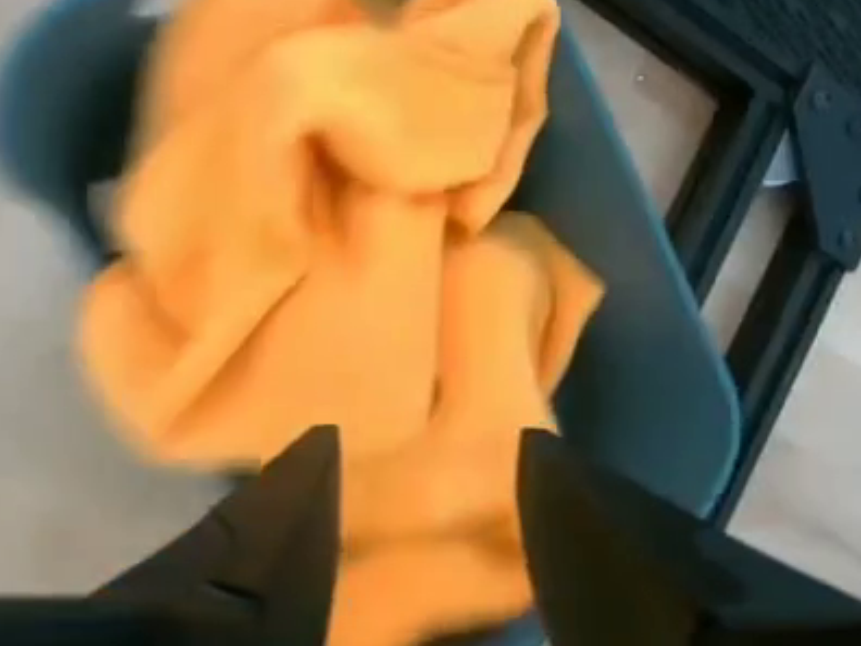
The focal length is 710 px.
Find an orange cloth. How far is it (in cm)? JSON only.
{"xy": [320, 309], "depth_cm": 18.0}
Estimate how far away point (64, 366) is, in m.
0.238
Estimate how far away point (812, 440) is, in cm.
30.3
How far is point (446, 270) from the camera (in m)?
0.191
